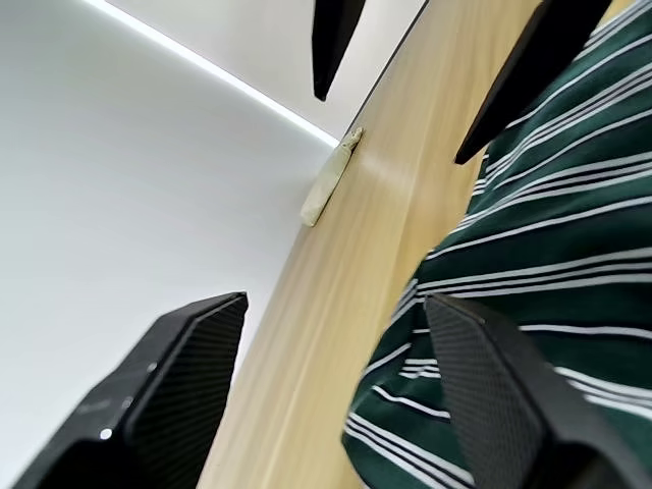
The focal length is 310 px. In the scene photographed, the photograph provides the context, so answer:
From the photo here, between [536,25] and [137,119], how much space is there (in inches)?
32.74

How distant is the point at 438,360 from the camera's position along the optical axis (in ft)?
0.298

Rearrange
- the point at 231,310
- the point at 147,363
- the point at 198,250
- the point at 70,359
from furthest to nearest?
the point at 198,250 → the point at 70,359 → the point at 231,310 → the point at 147,363

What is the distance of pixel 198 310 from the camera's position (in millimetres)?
74

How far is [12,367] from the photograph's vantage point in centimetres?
46.7

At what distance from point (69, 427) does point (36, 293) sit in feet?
2.122

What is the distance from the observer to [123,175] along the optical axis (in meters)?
0.647

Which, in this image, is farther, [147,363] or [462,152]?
[462,152]

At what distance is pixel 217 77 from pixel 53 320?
0.708m

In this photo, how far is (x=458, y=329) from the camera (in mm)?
77

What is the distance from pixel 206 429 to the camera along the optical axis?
0.072 meters

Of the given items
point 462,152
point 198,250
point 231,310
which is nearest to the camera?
point 231,310

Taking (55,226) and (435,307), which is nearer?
(435,307)

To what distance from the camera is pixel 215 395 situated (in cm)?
7.7

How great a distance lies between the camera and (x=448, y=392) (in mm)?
84

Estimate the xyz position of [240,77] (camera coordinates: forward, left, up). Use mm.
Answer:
(877, 253, 529)

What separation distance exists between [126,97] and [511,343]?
36.38 inches

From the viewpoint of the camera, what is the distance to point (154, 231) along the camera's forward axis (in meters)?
0.633

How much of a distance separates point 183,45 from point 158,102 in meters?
0.223

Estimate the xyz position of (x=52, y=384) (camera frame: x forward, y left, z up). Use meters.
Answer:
(0.483, 0.439, -0.190)

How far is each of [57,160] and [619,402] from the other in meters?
0.842

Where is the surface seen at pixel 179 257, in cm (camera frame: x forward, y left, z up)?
(63.7, 31.1, 1.5)

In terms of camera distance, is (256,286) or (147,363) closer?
(147,363)
